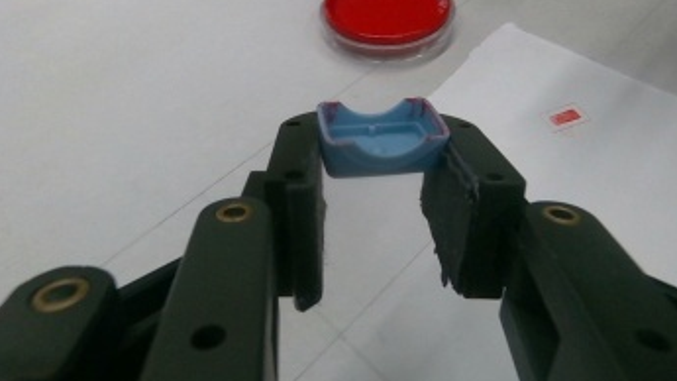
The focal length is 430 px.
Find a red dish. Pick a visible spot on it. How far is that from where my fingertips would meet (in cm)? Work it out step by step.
Where the fingertips would meet: pixel (364, 172), depth ~ 10.8 cm
Red dish: pixel (387, 8), depth ~ 25.3 cm
Forward = object depth - fingertip depth = 25.3 - 10.8 = 14.5 cm
Right of the fingertips ~ 2.0 cm
Down from the fingertips ~ -10.4 cm
Straight-line distance = sqrt(forward**2 + right**2 + down**2) = sqrt(14.5**2 + 2.0**2 + (-10.4)**2) = 18.0 cm
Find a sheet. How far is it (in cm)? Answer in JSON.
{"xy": [617, 169], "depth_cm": 19.2}
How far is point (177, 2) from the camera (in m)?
0.29
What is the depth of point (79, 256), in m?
0.18
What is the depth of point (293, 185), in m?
0.08
